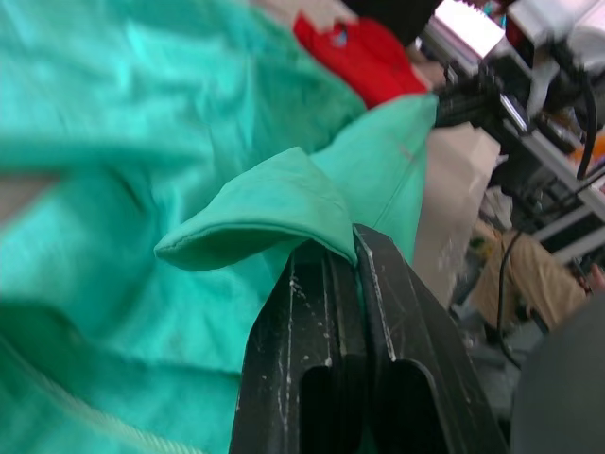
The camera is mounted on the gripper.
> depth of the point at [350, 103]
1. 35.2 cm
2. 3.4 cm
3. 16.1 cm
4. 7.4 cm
1
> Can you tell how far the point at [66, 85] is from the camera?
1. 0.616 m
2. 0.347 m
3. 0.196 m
3
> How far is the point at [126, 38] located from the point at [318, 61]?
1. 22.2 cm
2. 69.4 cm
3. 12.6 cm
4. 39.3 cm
1
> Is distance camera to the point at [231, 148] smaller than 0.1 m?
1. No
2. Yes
1
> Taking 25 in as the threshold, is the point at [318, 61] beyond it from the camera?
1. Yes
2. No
2
